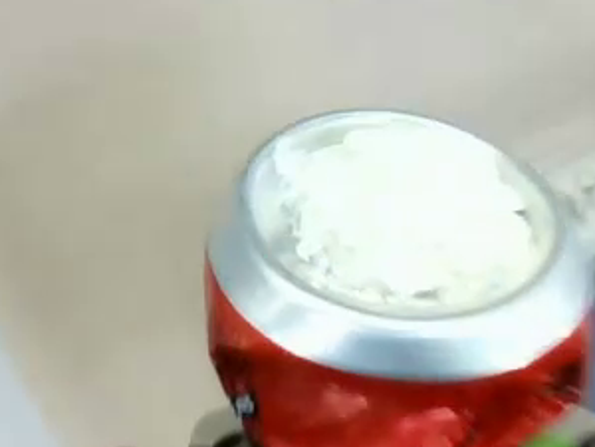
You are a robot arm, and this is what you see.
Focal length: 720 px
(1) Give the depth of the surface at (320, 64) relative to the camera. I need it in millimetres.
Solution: Around 328 mm
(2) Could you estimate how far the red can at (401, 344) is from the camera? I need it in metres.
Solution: Around 0.089 m
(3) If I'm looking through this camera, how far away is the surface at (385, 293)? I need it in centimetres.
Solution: Around 9.2 cm
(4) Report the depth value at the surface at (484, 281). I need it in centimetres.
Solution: Around 9.4 cm
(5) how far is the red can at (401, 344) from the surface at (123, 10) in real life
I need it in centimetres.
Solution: Around 25.8 cm
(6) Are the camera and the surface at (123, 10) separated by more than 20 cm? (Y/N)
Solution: Y
